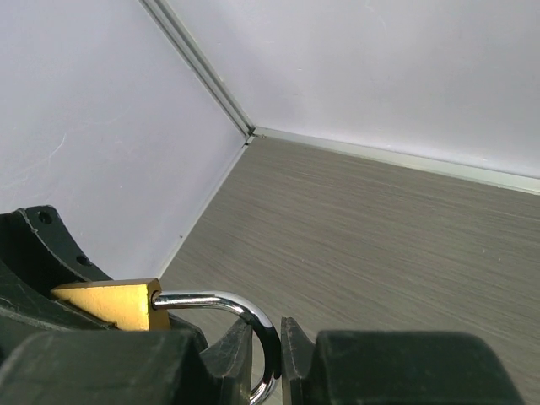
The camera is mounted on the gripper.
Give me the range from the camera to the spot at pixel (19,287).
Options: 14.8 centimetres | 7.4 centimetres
14.8 centimetres
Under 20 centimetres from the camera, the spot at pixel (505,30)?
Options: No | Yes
No
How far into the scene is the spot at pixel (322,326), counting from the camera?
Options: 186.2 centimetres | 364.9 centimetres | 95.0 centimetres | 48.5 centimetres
48.5 centimetres
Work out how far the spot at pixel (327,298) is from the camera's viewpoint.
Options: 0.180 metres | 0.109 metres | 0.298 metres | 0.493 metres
0.493 metres
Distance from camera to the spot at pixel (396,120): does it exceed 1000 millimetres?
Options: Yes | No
No
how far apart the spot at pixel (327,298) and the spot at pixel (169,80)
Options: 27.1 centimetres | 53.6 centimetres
53.6 centimetres
